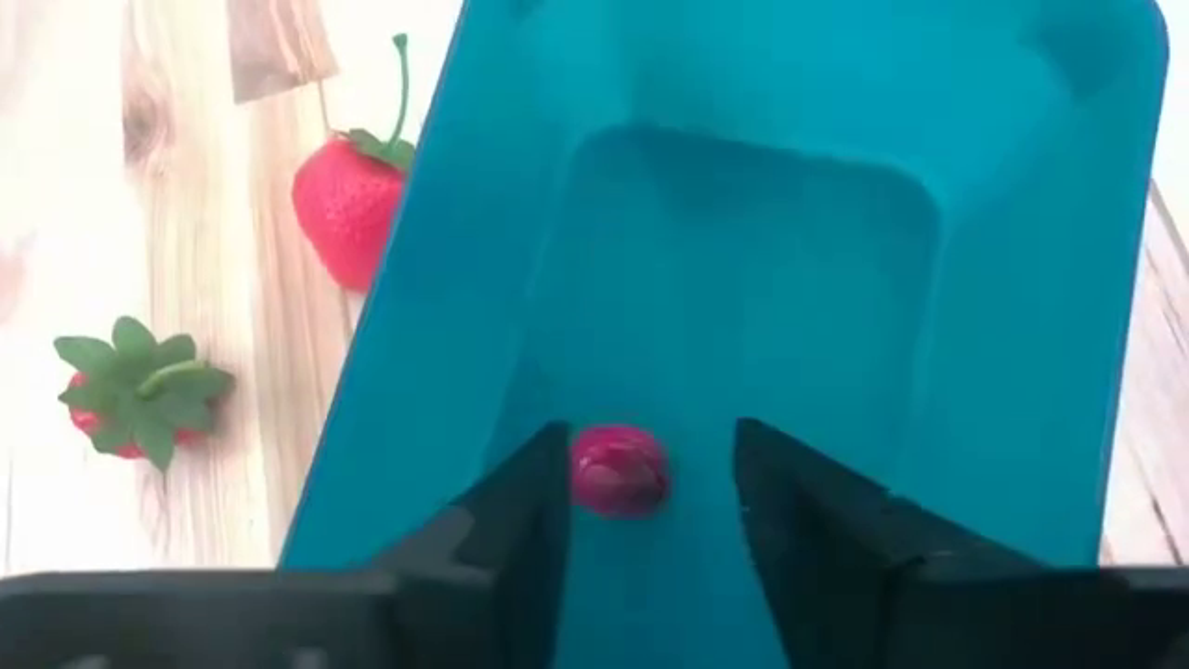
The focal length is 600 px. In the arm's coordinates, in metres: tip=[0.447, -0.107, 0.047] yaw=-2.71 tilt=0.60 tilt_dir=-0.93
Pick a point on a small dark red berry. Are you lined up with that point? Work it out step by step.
Small dark red berry: pixel (619, 471)
Going straight down, the gripper lands at: (663, 450)
Offset right in the image ≈ -0.010 m
Offset up in the image ≈ -0.005 m
Image right, in the arm's axes = (cos(yaw), sin(yaw)) = (cos(-2.71), sin(-2.71)) = (-0.908, -0.418)
Image up, in the arm's axes = (-sin(yaw), cos(yaw)) = (0.418, -0.908)
Move = offset right × image right + offset up × image up = -0.010 × (-0.908, -0.418) + (-0.005) × (0.418, -0.908) = (0.007, 0.009) m
Target = tip + move = (0.447, -0.107) + (0.007, 0.009) = (0.454, -0.098) m
Distance to move = √(0.007² + 0.009²) = 0.011 m
Lined up (within 0.02 m)? 0.011 < 0.02, so yes
